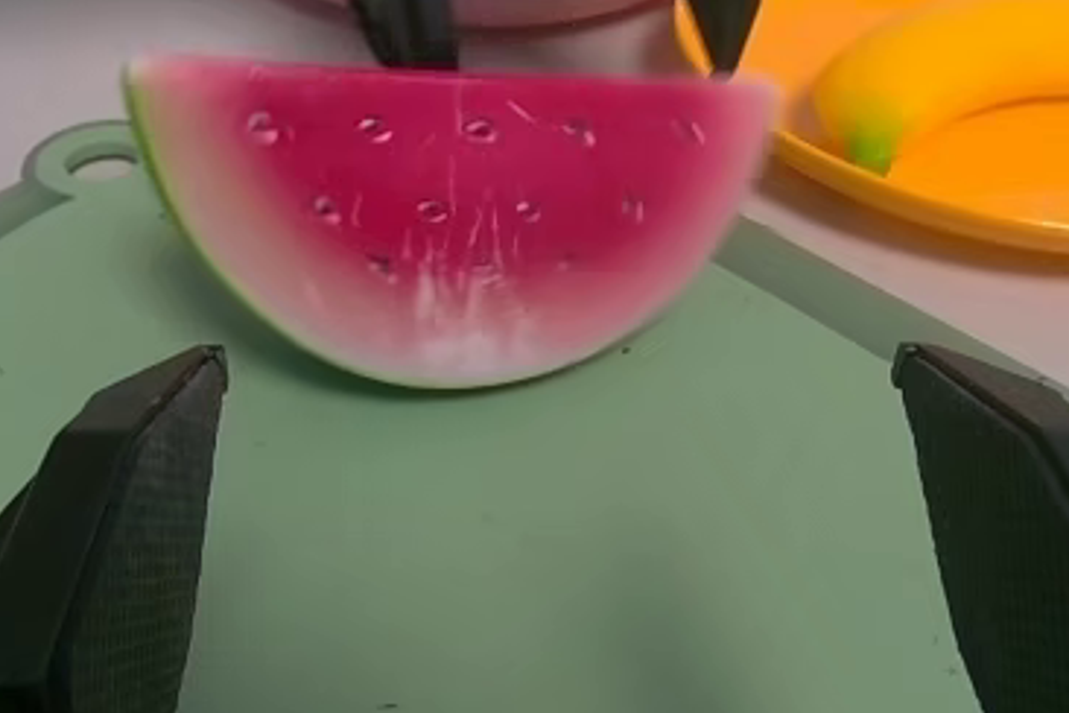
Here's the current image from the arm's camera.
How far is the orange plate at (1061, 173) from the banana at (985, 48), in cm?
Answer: approx 3.9 cm
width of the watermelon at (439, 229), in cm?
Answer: Best guess: 6.2 cm.
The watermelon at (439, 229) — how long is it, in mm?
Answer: I'd guess 110 mm.
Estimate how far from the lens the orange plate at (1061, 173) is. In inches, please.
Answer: Around 11.7 in.
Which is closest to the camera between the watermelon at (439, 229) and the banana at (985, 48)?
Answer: The watermelon.
